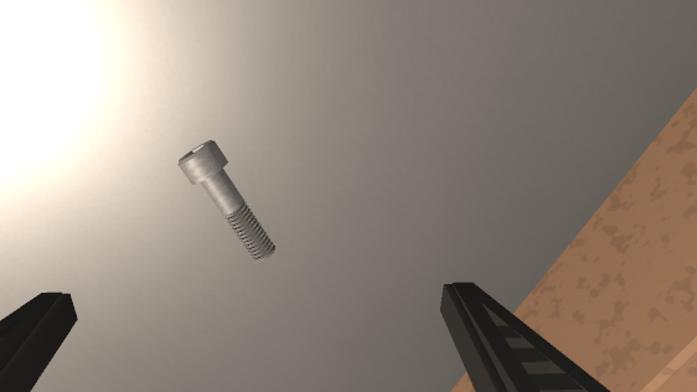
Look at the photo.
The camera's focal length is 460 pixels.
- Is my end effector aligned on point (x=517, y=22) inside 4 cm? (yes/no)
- no
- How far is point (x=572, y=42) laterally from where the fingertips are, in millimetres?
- 55 mm right to line up with point (x=572, y=42).
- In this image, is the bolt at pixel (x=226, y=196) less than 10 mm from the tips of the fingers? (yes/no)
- no
